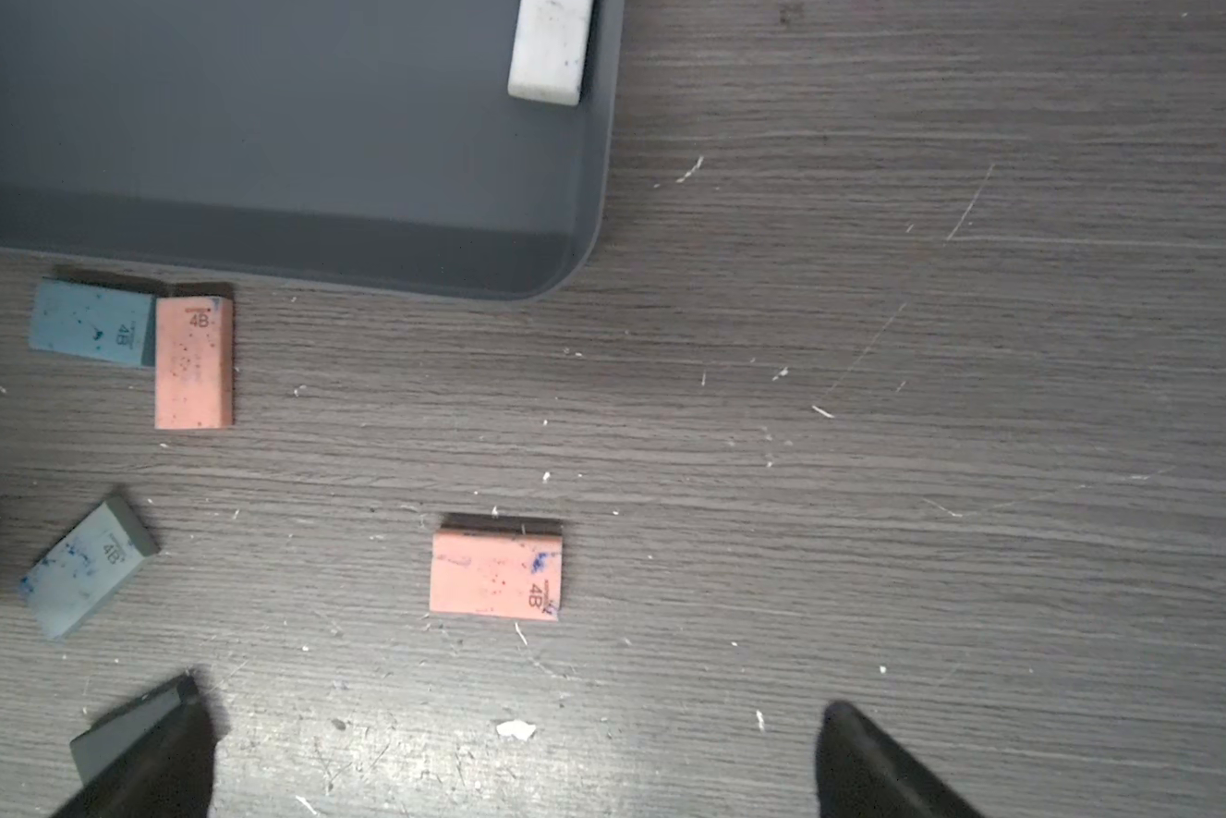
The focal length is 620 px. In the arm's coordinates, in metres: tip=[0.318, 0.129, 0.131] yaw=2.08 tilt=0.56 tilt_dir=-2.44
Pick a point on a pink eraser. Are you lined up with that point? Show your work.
Pink eraser: pixel (493, 573)
Spot straight below the gripper: (576, 565)
Offset right in the image ≈ -0.027 m
Offset up in the image ≈ -0.001 m
Image right, in the arm's axes = (cos(yaw), sin(yaw)) = (cos(2.08), sin(2.08)) = (-0.487, 0.873)
Image up, in the arm's axes = (-sin(yaw), cos(yaw)) = (-0.873, -0.487)
Move = offset right * image right + offset up * image up = -0.027 * (-0.487, 0.873) + (-0.001) * (-0.873, -0.487) = (0.014, -0.023) m
Target = tip + move = (0.318, 0.129) + (0.014, -0.023) = (0.332, 0.106) m
Length of the move = sqrt(0.014^2 + (-0.023)^2) = 0.027 m
Lined up (within 0.02 m)? 0.027 >= 0.02, so no
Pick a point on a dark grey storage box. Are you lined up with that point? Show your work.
Dark grey storage box: pixel (244, 106)
Spot straight below the gripper: (576, 565)
Offset right in the image ≈ -0.123 m
Offset up in the image ≈ 0.156 m
Image right, in the arm's axes = (cos(yaw), sin(yaw)) = (cos(2.08), sin(2.08)) = (-0.487, 0.873)
Image up, in the arm's axes = (-sin(yaw), cos(yaw)) = (-0.873, -0.487)
Move = offset right * image right + offset up * image up = -0.123 * (-0.487, 0.873) + 0.156 * (-0.873, -0.487) = (-0.076, -0.183) m
Target = tip + move = (0.318, 0.129) + (-0.076, -0.183) = (0.242, -0.054) m
Length of the move = sqrt((-0.076)^2 + (-0.183)^2) = 0.198 m
Lined up (within 0.02 m)? 0.198 >= 0.02, so no
